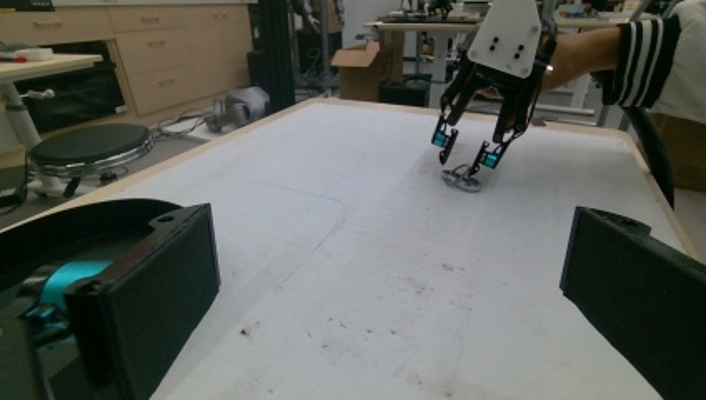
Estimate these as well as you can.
> Quick one: depth of the point at column 195, row 184? Answer in a sentence.
I'd estimate 39.2 cm.
> For this image, determine the depth of the point at column 328, row 95. Tell me briefly.
329.5 cm.
> Which is the far one, the point at column 358, row 129 or the point at column 450, row 252? Answer in a sentence.
I think the point at column 358, row 129.
> Compute the norm of the vector from the point at column 328, row 95 to the point at column 473, row 290. Answer in a sentence.
That's roughly 322.8 cm.
> How far does the camera sit from the point at column 292, row 89? Tell me briefly.
Estimated at 150.6 cm.
